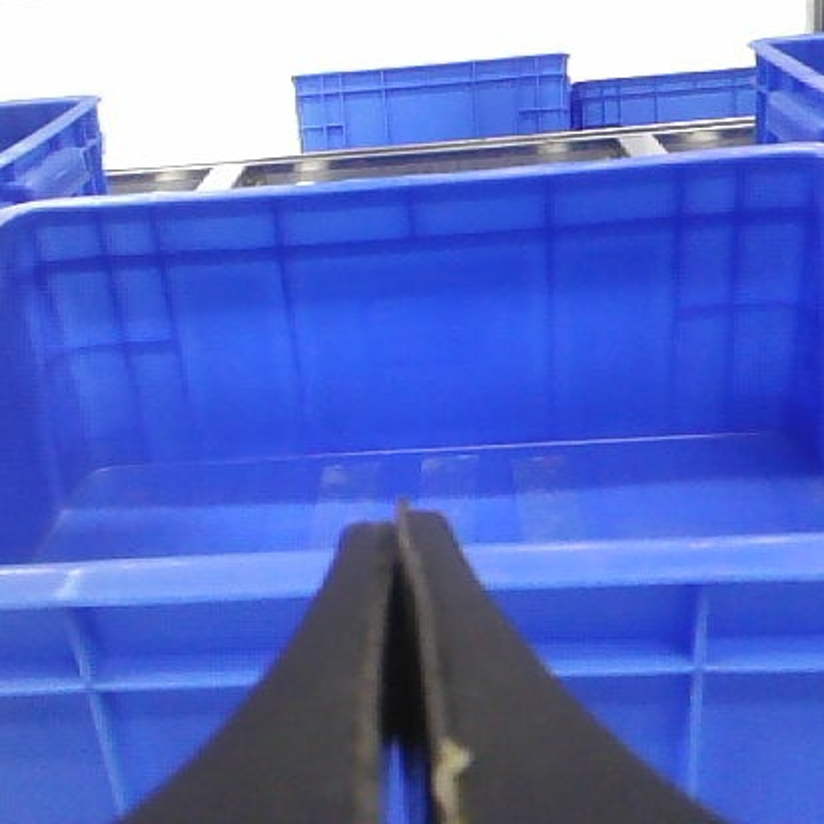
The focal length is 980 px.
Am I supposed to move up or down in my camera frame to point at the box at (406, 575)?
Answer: Shift up.
